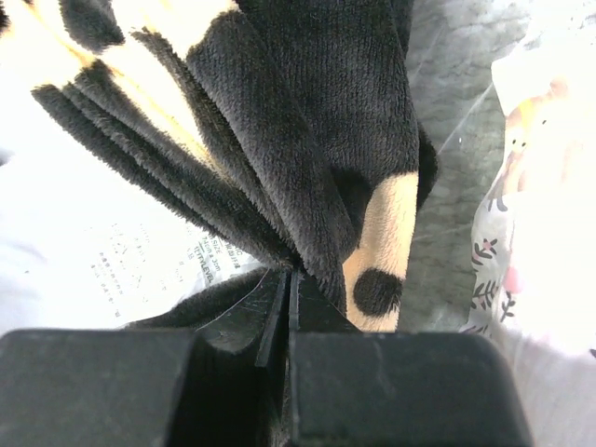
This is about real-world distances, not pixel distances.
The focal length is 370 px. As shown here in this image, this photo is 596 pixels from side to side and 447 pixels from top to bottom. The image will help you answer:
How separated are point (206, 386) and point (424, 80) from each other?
21.7 centimetres

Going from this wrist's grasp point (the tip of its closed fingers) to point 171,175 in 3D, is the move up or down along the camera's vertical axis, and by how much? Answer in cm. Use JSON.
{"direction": "up", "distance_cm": 3.4}

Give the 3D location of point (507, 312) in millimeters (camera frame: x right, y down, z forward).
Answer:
(82, 37, 147)

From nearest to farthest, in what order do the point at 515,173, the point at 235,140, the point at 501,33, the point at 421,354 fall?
the point at 421,354 < the point at 235,140 < the point at 515,173 < the point at 501,33

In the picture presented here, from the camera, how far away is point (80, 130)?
0.13 meters

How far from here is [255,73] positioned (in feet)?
0.37

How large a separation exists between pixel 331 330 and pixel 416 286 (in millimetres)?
156

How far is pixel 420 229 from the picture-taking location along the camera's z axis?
8.59 inches

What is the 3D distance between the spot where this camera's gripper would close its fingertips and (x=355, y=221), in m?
0.04

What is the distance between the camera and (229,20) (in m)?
0.11

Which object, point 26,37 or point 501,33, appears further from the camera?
point 501,33

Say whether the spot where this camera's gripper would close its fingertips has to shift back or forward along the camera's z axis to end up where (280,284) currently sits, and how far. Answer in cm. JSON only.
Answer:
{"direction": "back", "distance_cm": 3.8}

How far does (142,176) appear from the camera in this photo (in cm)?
12.8

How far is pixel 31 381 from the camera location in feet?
0.10

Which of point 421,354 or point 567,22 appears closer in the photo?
point 421,354

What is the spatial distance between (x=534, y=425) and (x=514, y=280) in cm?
5.2

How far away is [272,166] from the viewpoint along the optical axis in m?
0.11

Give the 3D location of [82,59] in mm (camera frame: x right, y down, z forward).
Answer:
(-79, -58, 128)

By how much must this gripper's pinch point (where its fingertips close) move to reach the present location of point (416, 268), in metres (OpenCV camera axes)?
(0.072, 0.010, 0.071)

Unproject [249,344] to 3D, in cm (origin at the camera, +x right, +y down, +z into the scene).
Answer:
(-1.0, 2.1, 6.4)

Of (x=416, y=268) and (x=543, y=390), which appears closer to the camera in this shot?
(x=543, y=390)

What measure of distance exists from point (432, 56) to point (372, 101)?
0.12 metres

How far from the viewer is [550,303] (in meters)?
0.13

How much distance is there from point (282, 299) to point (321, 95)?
70 millimetres

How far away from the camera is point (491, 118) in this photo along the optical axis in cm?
19.8

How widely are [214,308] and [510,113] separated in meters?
0.17

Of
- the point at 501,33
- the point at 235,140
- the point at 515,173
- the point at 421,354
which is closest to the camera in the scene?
the point at 421,354
